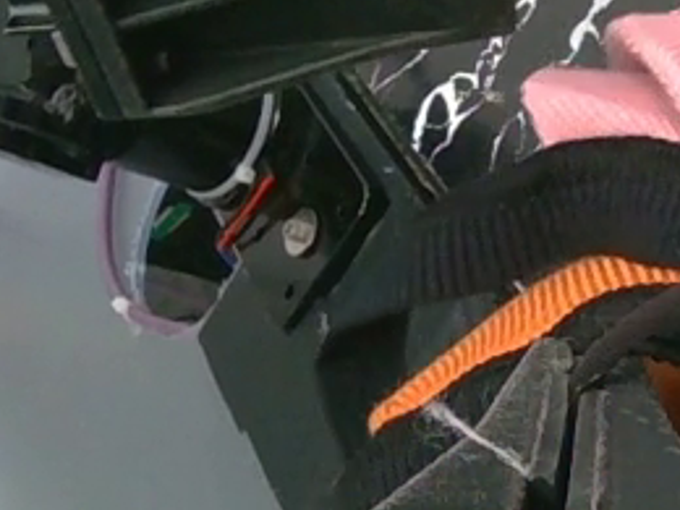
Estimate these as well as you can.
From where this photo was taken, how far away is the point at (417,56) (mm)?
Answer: It's about 447 millimetres away.
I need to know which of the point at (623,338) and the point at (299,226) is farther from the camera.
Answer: My answer is the point at (299,226).
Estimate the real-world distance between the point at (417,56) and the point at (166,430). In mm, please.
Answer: It comes to 197 millimetres.
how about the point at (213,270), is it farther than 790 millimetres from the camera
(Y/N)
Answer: N.
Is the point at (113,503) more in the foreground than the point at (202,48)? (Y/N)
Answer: N.
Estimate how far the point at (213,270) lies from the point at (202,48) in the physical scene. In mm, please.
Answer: They're about 288 millimetres apart.
